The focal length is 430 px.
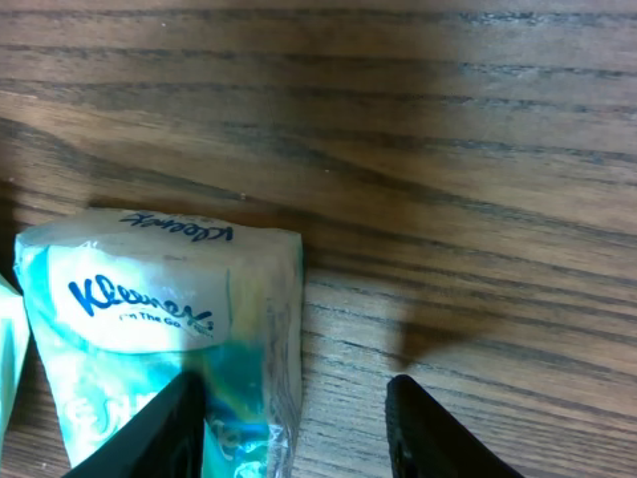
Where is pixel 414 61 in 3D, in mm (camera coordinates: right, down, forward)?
(18, -33, 80)

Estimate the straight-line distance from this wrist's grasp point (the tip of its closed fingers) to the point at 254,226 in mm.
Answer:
39

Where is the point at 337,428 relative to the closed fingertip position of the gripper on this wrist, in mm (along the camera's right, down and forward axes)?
(8, 16, 19)

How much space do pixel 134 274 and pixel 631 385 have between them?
10.9 cm

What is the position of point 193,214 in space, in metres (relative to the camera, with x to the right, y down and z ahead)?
(-0.029, -0.006, 0.098)

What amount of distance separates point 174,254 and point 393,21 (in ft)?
0.191

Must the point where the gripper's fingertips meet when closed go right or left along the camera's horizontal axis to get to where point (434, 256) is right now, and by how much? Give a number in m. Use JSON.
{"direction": "right", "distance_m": 0.028}

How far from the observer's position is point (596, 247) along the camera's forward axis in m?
0.088

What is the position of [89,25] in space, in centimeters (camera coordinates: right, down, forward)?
(-4.7, -4.4, 8.6)

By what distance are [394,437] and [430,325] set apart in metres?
0.026

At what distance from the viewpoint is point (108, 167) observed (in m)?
0.096

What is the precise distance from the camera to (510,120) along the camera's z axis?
8.1cm

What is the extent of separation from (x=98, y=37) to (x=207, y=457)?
0.089 m

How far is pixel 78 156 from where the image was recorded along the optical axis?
9.6 cm

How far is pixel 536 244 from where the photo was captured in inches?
3.51

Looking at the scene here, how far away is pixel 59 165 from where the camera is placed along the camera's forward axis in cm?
9.8

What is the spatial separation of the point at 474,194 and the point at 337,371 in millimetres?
54

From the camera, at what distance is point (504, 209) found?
0.287 feet

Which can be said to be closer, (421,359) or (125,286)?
(125,286)

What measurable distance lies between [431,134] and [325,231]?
3.0 centimetres

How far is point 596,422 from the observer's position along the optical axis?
10.2 cm

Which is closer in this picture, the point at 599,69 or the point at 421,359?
the point at 599,69

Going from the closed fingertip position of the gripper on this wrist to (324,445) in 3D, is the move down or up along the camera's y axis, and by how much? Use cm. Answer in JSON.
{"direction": "down", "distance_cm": 2.2}

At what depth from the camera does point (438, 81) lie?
81mm
